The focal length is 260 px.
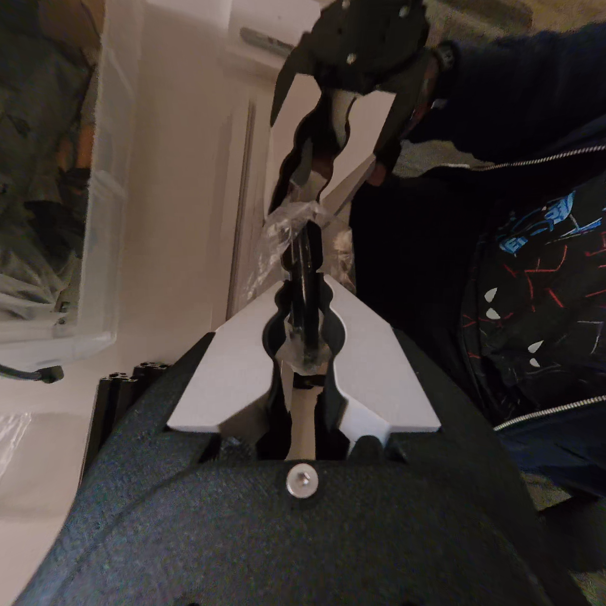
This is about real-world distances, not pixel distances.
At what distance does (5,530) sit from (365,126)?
1.641 feet

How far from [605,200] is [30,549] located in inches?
26.48

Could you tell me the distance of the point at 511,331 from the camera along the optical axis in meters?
0.306

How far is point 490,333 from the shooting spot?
1.111 feet

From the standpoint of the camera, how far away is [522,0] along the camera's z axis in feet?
4.439

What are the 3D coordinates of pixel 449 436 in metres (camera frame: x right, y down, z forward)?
(0.035, 0.032, 0.062)

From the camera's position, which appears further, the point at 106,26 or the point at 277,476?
the point at 106,26

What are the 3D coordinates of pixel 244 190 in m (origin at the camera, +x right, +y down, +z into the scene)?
(-0.069, -0.132, 0.305)

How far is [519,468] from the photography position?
0.326 m

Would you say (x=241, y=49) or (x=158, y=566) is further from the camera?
(x=241, y=49)

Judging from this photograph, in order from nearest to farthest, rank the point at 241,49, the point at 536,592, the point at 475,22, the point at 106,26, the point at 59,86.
the point at 536,592 → the point at 106,26 → the point at 59,86 → the point at 241,49 → the point at 475,22

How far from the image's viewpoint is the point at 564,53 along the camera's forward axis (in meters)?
0.249

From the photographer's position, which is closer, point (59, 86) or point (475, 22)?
point (59, 86)

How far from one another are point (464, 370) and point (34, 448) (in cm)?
52.8

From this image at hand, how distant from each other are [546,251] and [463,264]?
0.323ft

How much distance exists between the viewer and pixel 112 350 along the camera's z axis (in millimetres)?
293

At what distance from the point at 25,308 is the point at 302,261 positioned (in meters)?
0.251

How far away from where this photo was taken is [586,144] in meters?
0.249

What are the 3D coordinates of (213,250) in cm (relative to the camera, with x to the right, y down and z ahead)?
(-10.9, -6.5, 31.9)

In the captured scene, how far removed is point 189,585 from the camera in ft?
0.126

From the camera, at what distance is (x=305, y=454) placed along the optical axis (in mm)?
338

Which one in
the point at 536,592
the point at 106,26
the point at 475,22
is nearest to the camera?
the point at 536,592

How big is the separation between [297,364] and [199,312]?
8.63 inches
